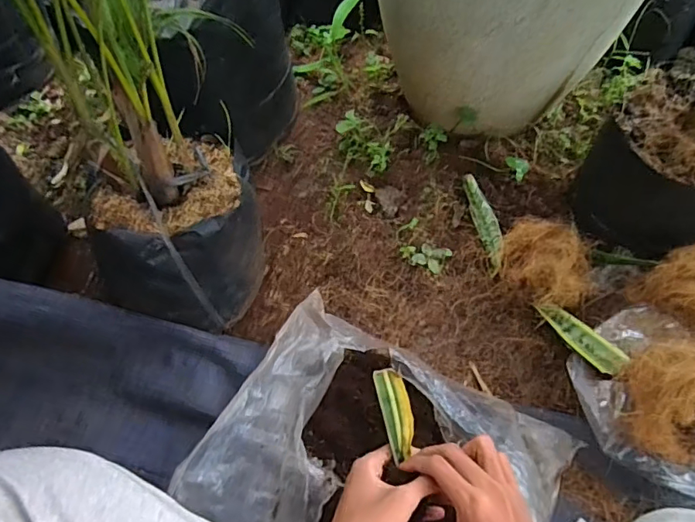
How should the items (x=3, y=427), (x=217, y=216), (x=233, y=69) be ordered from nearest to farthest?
(x=217, y=216) < (x=3, y=427) < (x=233, y=69)

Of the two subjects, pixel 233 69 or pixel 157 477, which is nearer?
pixel 157 477

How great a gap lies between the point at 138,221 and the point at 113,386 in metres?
0.212

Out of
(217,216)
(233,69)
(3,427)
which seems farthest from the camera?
(233,69)

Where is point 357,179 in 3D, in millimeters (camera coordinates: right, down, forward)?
(15, -126, 781)

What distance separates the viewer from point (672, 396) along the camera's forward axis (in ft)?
1.623

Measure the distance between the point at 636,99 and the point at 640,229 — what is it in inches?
6.58

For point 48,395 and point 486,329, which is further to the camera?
point 486,329

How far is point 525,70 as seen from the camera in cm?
65.4

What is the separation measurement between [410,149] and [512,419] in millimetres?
426

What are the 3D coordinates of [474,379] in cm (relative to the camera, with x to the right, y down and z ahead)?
(16.2, 15.0, 64.5)

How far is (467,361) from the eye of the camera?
0.653 m

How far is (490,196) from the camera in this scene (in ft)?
2.498

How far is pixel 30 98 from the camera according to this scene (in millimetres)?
928

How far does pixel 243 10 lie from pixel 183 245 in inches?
14.37

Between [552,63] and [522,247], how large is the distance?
0.238m

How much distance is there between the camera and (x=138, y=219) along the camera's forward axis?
0.515 meters

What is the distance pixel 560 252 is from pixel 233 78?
0.495 m

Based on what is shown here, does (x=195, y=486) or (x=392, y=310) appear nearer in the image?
(x=195, y=486)

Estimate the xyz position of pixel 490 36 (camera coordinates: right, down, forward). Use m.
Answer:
(0.170, -0.267, 0.602)

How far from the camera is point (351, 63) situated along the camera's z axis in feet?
3.199

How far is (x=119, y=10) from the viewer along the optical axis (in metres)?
0.397

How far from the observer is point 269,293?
682 mm
